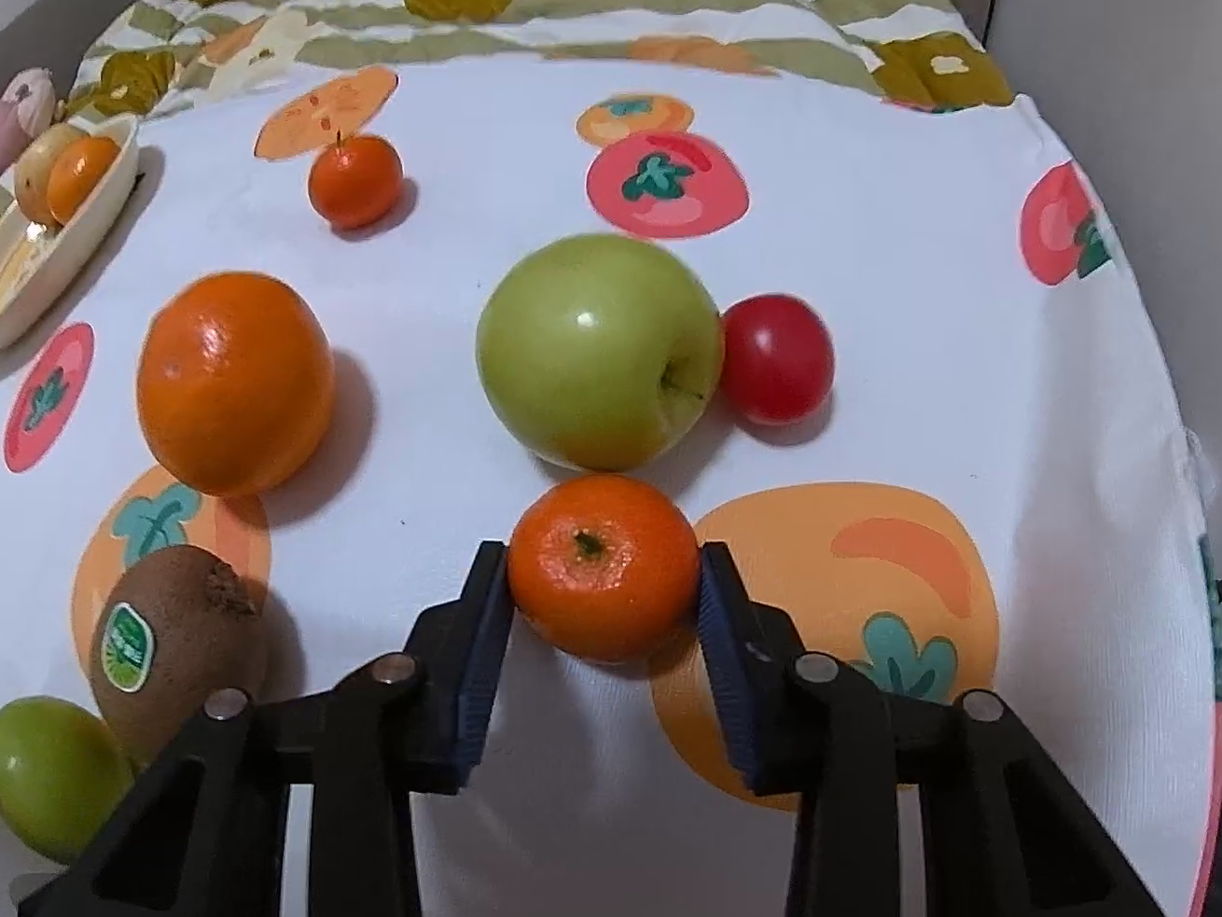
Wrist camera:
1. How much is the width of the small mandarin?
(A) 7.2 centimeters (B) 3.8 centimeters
B
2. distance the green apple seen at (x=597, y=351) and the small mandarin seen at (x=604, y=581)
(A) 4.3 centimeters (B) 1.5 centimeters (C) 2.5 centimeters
A
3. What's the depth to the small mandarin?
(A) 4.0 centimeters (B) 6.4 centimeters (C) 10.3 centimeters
C
